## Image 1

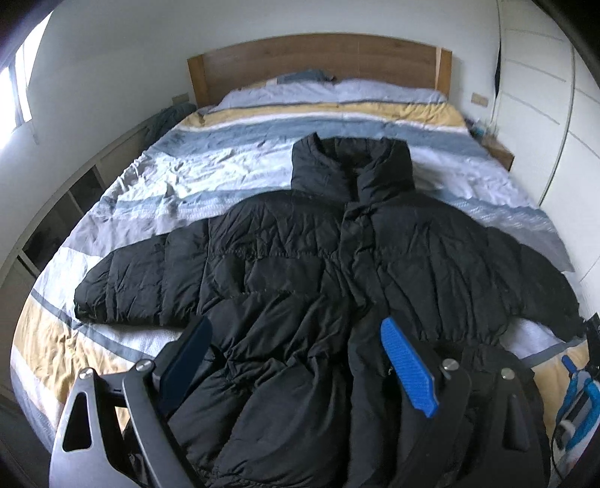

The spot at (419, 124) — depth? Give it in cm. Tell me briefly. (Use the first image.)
It's about 91.0 centimeters away.
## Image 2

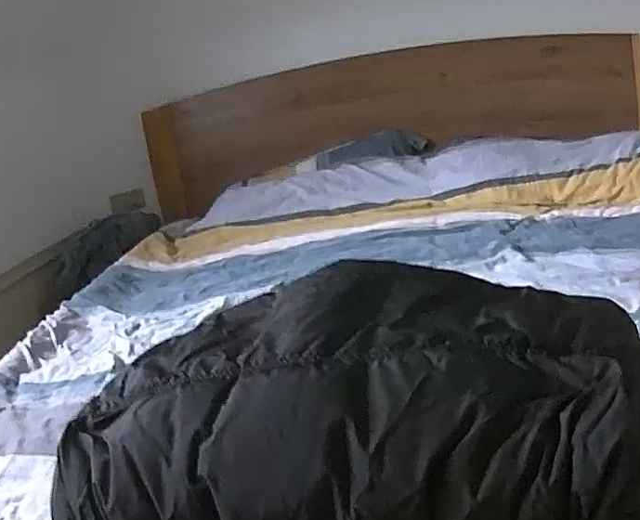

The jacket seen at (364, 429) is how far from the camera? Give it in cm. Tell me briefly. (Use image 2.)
Close to 36.2 centimeters.
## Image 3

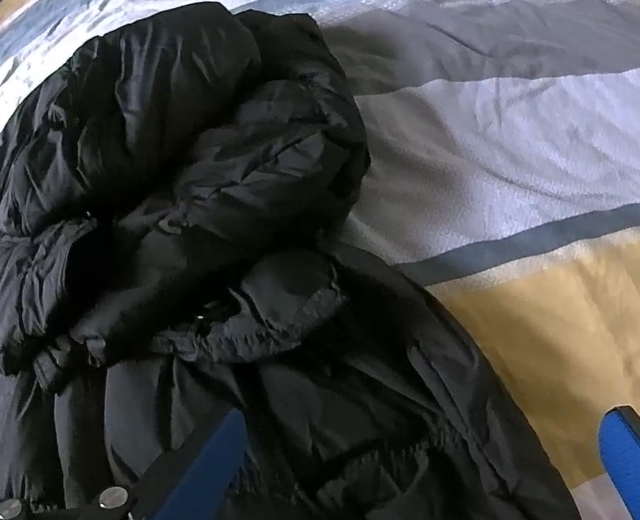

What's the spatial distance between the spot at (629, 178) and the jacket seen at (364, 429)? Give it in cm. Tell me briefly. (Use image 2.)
Approximately 132.3 centimeters.
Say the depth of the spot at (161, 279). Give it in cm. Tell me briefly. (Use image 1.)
It's roughly 32.8 centimeters from the lens.
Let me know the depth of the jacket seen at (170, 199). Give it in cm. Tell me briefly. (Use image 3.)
28.6 centimeters or so.
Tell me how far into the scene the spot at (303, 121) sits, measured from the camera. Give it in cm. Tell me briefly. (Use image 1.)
Its depth is about 91.1 centimeters.
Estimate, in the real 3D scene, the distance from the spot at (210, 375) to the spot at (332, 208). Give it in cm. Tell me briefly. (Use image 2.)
Somewhere around 122.2 centimeters.
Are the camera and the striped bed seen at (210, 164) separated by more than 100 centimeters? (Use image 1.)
Nope.
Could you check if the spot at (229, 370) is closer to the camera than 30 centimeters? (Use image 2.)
Nope.
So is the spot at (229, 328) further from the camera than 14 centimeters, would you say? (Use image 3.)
Yep.
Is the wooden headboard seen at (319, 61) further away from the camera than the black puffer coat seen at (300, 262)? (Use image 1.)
Yep.
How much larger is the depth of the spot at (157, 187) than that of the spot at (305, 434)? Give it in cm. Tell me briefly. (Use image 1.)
Something like 46.1 centimeters.
